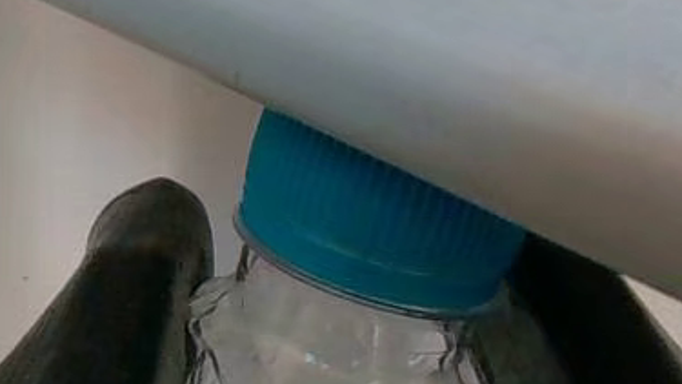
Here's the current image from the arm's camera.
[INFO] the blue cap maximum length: 28 mm
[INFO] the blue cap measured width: 14 mm
